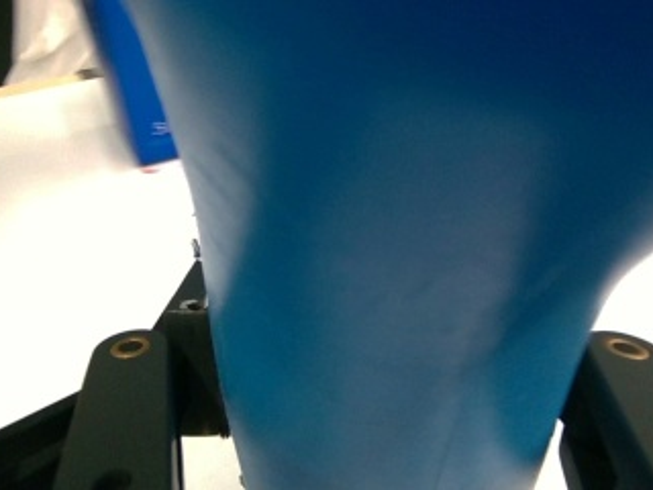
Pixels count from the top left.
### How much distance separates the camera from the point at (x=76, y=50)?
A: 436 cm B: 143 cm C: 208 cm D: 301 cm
B

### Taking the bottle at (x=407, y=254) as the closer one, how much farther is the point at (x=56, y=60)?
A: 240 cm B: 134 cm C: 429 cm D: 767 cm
B

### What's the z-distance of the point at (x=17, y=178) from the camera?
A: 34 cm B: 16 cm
A

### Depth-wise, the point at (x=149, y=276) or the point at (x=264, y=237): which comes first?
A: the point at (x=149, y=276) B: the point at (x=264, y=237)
B

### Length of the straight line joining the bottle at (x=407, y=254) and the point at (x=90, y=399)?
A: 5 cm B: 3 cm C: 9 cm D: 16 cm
A

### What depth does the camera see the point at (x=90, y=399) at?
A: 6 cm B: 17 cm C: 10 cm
A

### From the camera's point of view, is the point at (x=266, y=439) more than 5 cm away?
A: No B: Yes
B

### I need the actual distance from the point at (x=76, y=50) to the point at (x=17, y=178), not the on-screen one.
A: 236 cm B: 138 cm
B

